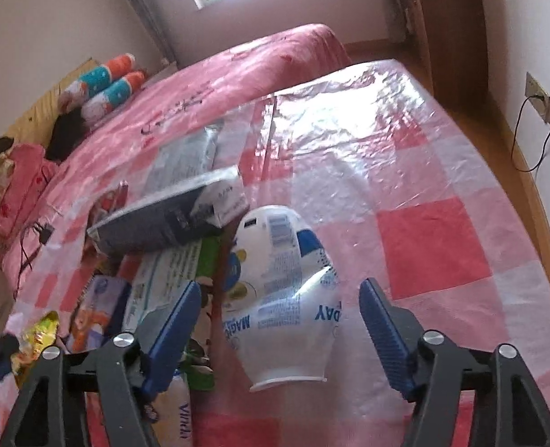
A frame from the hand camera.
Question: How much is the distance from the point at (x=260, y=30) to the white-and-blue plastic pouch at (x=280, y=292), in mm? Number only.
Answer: 2647

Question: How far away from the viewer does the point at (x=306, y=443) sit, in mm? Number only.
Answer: 92

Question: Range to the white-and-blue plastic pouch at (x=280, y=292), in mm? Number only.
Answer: 122

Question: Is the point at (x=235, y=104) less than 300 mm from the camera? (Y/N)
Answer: N

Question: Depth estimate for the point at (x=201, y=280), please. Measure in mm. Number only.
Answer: 155

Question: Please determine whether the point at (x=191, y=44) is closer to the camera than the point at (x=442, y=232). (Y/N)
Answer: N

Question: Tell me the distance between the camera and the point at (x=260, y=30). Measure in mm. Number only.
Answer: 2073

